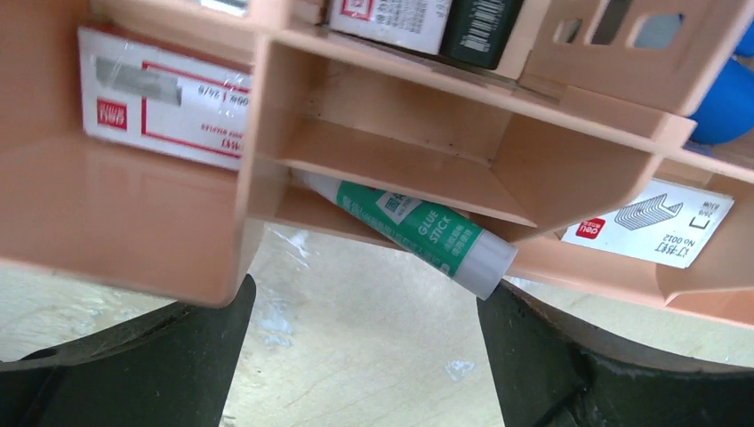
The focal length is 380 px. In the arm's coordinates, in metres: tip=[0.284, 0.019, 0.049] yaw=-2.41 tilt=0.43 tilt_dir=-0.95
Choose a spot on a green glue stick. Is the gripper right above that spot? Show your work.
Green glue stick: at (464, 251)
Where the gripper would land: (362, 235)
Offset right in the picture ≈ 0.029 m
Offset up in the picture ≈ 0.028 m (as if seen from straight overhead; perspective puts the point's pixel below the landing spot)
Picture right, in the arm's axes = (cos(yaw), sin(yaw)) = (cos(-2.41), sin(-2.41)) = (-0.744, -0.668)
Picture up, in the arm's axes = (-sin(yaw), cos(yaw)) = (0.668, -0.744)
Move = offset right × picture right + offset up × picture up = 0.029 × (-0.744, -0.668) + 0.028 × (0.668, -0.744) = (-0.003, -0.040) m
Goal = tip + move = (0.284, 0.019) + (-0.003, -0.040) = (0.281, -0.021) m
Length of the move = √((-0.003)² + (-0.040)²) = 0.040 m
Lined up (within 0.02 m)? 0.040 ≥ 0.02, so no
